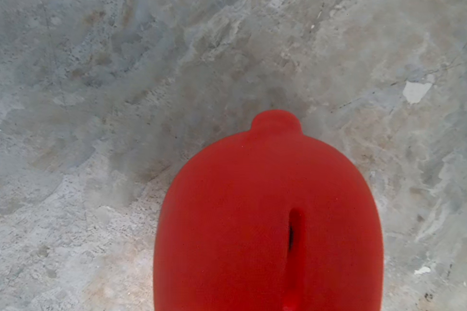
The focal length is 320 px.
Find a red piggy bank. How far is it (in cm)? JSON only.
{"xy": [269, 254], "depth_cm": 10.8}
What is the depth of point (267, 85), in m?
0.207
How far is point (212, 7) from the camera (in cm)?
20.4
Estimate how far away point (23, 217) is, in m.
0.191
